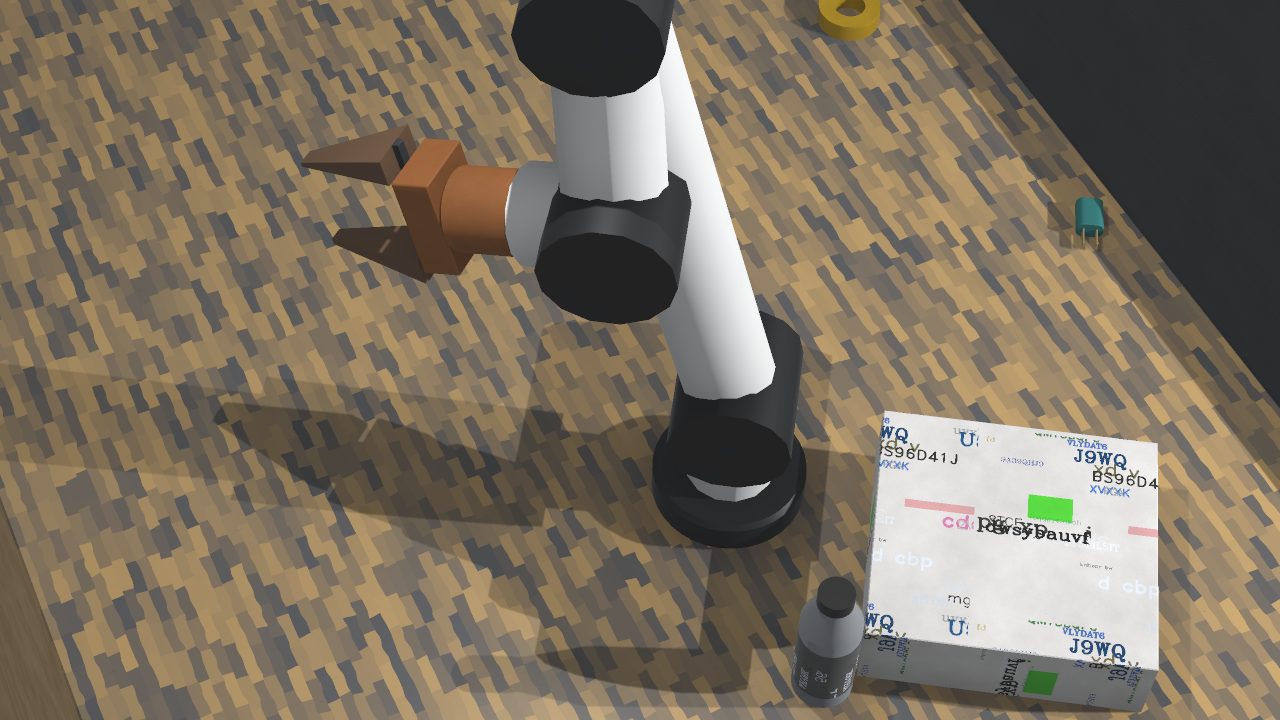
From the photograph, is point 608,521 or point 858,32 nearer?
point 608,521

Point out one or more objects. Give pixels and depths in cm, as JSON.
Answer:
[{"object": "bottle", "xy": [827, 644], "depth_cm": 174.3}]

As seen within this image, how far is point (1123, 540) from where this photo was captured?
1.840 m

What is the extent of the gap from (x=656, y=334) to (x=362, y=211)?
313 mm

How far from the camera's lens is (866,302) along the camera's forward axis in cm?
207.4

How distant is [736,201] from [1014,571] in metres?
0.505

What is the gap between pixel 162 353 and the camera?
2024 millimetres

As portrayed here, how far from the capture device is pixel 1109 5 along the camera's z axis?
2605 millimetres

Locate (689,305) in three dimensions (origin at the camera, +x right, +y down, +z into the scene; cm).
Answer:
(3.7, -4.1, 169.2)

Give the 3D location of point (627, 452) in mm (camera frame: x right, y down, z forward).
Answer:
(-11, 81, 1969)

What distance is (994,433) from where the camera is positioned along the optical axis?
190.2 cm

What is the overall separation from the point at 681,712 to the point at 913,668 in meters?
0.192

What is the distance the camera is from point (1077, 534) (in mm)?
1843

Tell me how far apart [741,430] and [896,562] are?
0.172m

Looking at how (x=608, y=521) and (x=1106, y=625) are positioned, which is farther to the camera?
(x=608, y=521)

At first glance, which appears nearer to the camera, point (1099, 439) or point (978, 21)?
point (1099, 439)

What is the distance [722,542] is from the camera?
1900mm

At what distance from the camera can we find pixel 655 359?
2.030 meters
